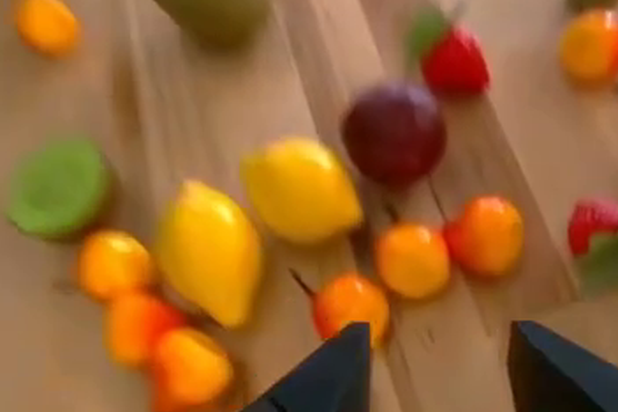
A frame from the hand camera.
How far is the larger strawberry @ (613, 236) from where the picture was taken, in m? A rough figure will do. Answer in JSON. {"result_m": 0.22}
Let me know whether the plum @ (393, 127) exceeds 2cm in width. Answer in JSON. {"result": true}
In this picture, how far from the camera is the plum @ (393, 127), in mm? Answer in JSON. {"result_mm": 242}
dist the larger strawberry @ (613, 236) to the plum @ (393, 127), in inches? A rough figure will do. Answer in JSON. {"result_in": 4}
